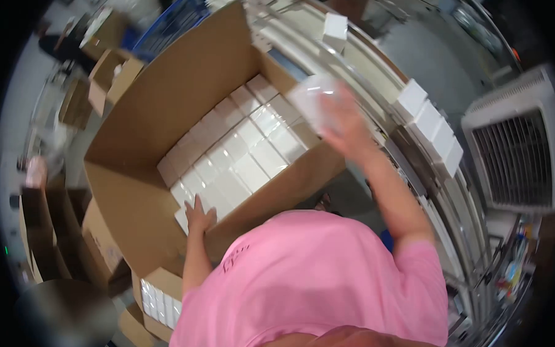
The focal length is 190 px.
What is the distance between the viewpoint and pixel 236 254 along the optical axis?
268mm

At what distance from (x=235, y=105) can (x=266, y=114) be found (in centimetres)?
12.7

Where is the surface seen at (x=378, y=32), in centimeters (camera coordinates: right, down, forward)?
(105.0, -150.6, 136.8)

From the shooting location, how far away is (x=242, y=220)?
51.0cm

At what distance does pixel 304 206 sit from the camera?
124.4 centimetres

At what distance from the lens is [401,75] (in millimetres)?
464

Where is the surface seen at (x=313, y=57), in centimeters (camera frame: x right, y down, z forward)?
(11.2, -36.8, 50.8)

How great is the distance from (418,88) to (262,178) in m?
0.566

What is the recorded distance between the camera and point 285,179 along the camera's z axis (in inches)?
19.65

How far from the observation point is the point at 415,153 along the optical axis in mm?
473

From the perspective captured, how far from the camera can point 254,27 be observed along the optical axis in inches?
21.13

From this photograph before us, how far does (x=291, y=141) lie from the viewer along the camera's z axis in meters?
0.584

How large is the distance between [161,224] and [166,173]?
22.4cm

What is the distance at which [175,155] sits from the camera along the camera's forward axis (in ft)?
2.263

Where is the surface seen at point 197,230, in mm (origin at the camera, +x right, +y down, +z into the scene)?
(-210, 146, 446)

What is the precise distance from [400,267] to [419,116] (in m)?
0.398
